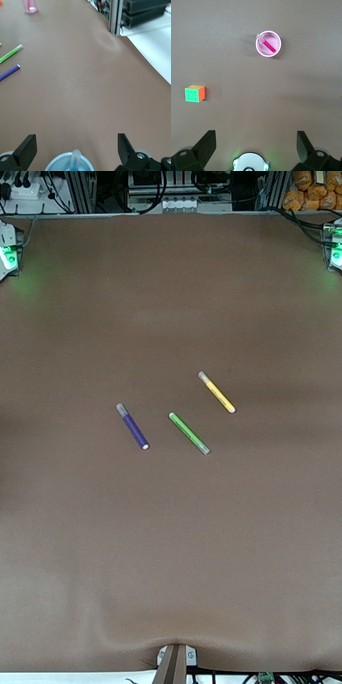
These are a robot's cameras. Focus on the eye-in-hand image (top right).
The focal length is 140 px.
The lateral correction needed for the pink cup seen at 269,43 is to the right.
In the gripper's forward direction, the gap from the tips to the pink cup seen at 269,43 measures 0.368 m.
